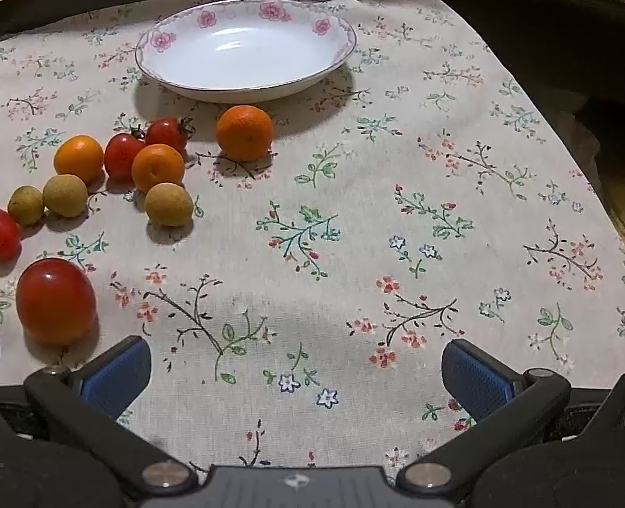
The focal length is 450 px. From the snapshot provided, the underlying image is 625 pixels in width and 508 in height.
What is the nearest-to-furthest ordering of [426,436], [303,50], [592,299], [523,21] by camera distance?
[426,436] → [592,299] → [303,50] → [523,21]

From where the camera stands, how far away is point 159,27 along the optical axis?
1.131 ft

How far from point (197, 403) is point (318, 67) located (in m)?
0.276

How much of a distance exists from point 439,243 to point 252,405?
136 mm

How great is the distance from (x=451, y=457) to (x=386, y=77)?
34.9 cm

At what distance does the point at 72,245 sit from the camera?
231 millimetres

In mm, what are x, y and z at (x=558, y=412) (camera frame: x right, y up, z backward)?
(49, -32, -76)

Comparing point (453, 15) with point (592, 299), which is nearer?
point (592, 299)

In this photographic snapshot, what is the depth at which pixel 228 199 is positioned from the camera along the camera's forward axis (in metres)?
0.262

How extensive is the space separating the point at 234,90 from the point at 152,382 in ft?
0.619

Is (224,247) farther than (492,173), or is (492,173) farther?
(492,173)

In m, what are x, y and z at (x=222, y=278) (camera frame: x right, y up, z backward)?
(-0.045, -0.013, -0.222)

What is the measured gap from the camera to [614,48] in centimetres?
54.6

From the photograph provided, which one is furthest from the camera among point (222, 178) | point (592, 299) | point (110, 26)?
point (110, 26)

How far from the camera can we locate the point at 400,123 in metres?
0.305

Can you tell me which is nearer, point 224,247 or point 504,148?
point 224,247

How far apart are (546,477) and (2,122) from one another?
417 mm

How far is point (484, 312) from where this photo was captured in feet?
0.719

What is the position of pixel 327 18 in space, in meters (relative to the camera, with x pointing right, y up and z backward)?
(0.015, 0.212, -0.366)

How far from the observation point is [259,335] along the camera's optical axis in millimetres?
203

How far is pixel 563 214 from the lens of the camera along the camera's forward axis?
10.40 inches

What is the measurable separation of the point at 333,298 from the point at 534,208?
15.1 centimetres

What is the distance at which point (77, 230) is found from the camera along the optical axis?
0.241 meters
